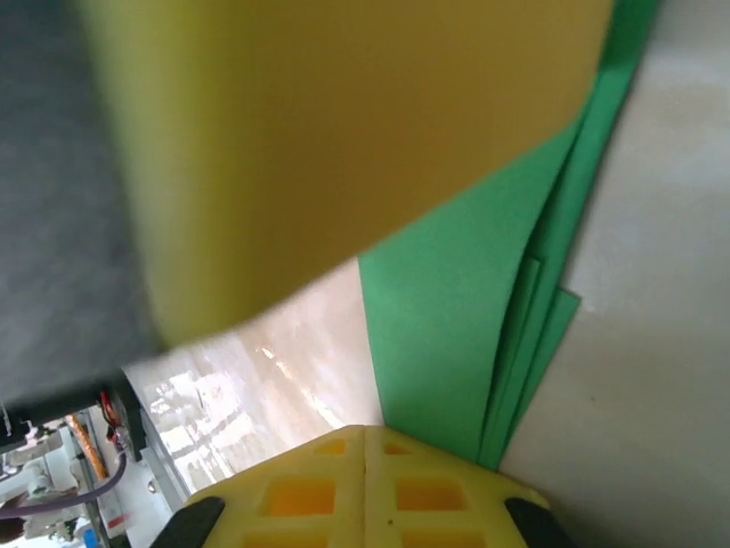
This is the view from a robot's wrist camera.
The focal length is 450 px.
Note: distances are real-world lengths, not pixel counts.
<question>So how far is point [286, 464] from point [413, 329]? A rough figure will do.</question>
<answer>Roughly 3 centimetres</answer>
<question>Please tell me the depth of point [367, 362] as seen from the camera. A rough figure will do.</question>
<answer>Roughly 9 centimetres</answer>
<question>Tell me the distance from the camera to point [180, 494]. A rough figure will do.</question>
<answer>Roughly 29 centimetres</answer>
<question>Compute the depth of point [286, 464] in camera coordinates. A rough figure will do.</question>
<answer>Roughly 7 centimetres</answer>
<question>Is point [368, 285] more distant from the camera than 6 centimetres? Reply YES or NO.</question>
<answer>YES</answer>
